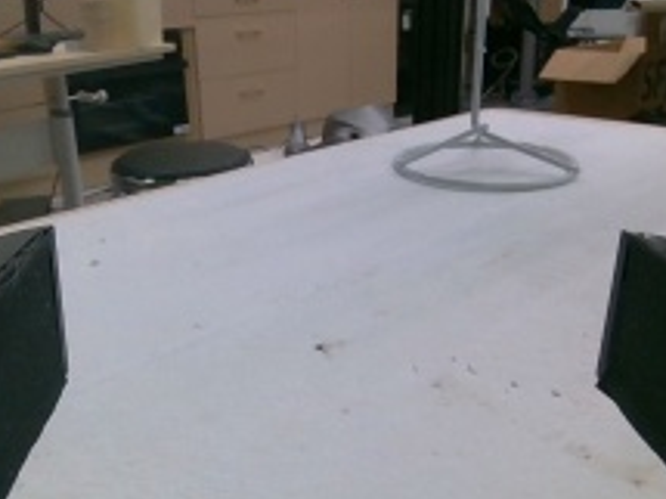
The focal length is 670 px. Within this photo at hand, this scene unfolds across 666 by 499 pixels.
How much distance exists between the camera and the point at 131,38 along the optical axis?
1.619m

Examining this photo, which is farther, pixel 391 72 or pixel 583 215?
pixel 391 72

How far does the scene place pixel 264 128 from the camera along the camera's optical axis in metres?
3.225

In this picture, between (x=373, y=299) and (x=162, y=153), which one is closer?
(x=373, y=299)

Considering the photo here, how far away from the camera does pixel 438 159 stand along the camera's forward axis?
1.810ft

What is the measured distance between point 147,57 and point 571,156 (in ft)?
4.422

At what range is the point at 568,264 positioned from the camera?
352 millimetres

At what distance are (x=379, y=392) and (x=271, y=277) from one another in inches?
4.38

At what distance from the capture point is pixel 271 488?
0.201 m

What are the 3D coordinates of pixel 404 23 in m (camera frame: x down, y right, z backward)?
(-1.212, 0.372, -3.618)

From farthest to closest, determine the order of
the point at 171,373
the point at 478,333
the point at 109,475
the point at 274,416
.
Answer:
the point at 478,333 → the point at 171,373 → the point at 274,416 → the point at 109,475

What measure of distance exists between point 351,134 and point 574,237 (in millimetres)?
2233

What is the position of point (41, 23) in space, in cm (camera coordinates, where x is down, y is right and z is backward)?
(-69.0, -88.7, -195.0)

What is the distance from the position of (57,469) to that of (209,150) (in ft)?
4.536

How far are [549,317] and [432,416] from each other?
0.306 ft

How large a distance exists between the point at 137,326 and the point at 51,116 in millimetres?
1854

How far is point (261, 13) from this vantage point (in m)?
3.034

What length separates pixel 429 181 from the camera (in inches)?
19.25

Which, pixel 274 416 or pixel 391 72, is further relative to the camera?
pixel 391 72

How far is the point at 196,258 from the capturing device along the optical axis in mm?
365

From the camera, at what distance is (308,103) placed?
3.345 metres

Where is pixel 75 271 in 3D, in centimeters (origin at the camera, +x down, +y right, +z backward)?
(1.2, -13.9, -35.1)

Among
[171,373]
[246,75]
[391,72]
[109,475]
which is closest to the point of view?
[109,475]
